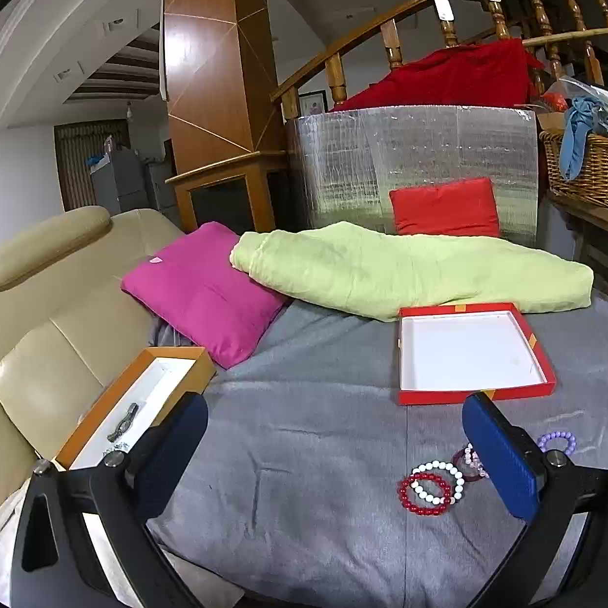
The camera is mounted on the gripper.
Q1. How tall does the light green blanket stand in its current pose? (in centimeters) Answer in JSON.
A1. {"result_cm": 16.5}

